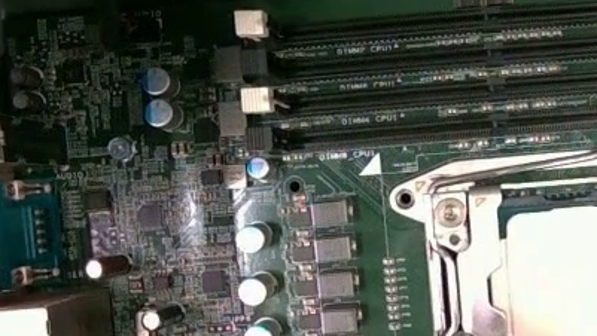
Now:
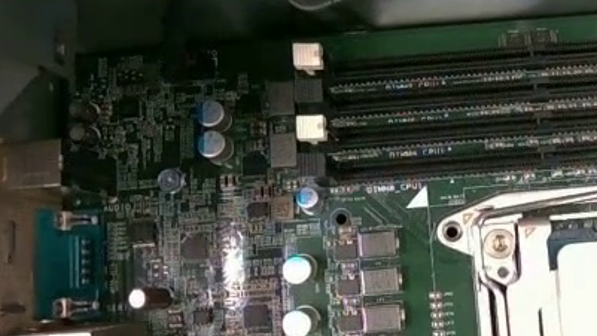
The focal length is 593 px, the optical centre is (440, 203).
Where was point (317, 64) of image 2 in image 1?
[261, 32]
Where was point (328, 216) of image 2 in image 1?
[281, 183]
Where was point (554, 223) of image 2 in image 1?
[505, 192]
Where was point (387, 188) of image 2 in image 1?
[340, 155]
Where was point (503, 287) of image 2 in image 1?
[454, 254]
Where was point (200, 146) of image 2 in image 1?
[147, 115]
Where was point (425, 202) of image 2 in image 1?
[378, 170]
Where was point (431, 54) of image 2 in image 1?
[382, 15]
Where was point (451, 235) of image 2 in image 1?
[405, 202]
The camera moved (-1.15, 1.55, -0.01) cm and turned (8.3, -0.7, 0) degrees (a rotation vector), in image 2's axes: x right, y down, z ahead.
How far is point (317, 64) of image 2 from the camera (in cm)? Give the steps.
Same point in image 1: (261, 32)
Lens distortion: small
Corrected for the turn = (261, 32) rotated by (-8.3, 0.7, 0) degrees = (274, 122)
Disparity in y = 122 - 64 = 58 px
Pixels from centre = 122 - 203 = -81 px
Depth = (focal length × move down - pixels from centre × move ahead) / disparity = (593 × 1.55 - (-81) × (-0.01)) / 58 = (919.15 - 0.81) / 58 = 918.34 / 58 = 15.8 cm
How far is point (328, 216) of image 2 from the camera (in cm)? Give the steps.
Same point in image 1: (281, 183)
Lens distortion: small
Corrected for the turn = (281, 183) rotated by (-8.3, 0.7, 0) degrees = (288, 269)
Disparity in y = 269 - 216 = 53 px
Pixels from centre = 269 - 203 = 66 px
Depth = (focal length × move down - pixels from centre × move ahead) / disparity = (593 × 1.55 - 66 × (-0.01)) / 53 = (919.15 - (-0.66)) / 53 = 919.81 / 53 = 17.4 cm
